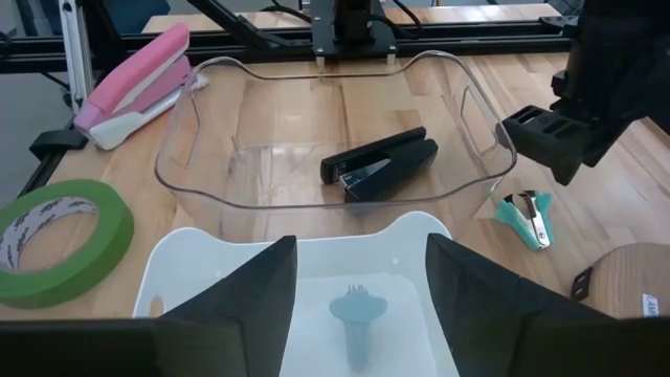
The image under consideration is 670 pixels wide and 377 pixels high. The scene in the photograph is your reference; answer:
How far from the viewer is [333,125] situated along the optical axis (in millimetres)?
418

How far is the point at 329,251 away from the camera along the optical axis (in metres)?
0.257

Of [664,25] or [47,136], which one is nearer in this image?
[664,25]

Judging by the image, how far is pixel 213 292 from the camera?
0.220ft

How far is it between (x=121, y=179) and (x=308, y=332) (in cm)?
26.2

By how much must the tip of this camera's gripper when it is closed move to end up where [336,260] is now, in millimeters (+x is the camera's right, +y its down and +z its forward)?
(-7, 36, 156)

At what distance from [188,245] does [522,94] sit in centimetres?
45.6

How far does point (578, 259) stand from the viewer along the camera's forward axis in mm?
297

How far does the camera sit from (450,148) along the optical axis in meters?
0.391

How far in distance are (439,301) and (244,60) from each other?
0.493 m

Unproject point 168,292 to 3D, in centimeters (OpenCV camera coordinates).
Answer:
(-10.8, 6.8, 22.3)

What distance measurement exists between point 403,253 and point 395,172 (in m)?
0.096

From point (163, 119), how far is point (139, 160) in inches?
2.82

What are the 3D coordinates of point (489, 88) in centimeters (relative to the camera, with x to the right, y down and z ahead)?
(21.9, -14.2, 46.7)

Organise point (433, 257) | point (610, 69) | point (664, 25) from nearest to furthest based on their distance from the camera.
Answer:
point (433, 257) < point (664, 25) < point (610, 69)

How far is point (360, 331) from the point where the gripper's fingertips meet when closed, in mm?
138

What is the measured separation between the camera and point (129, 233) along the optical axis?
30.7 cm

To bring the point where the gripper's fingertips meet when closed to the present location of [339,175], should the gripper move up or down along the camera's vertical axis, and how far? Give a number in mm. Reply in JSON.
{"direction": "up", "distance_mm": 34}

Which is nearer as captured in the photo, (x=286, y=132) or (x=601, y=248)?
(x=601, y=248)

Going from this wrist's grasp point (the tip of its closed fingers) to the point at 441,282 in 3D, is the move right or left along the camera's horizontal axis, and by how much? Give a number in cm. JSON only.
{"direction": "right", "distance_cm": 2.0}

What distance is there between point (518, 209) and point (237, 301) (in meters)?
0.325

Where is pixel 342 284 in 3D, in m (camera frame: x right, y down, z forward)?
(0.009, 0.077, 0.280)

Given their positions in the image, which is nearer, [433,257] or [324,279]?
[433,257]

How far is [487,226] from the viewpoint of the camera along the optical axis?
320mm

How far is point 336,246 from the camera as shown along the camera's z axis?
0.254m

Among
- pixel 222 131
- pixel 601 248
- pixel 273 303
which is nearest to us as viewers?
pixel 273 303

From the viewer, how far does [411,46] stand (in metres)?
0.508
